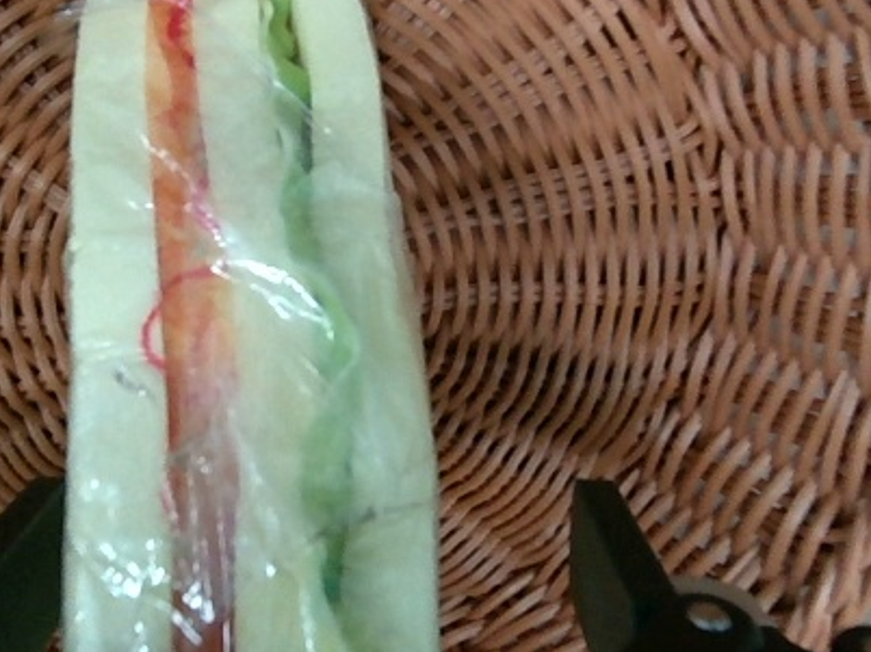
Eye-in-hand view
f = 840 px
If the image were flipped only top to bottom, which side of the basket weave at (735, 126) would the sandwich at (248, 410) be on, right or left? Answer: left
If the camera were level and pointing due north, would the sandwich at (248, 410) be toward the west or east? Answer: west
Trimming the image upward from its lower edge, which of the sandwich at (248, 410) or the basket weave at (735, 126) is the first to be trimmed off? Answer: the sandwich
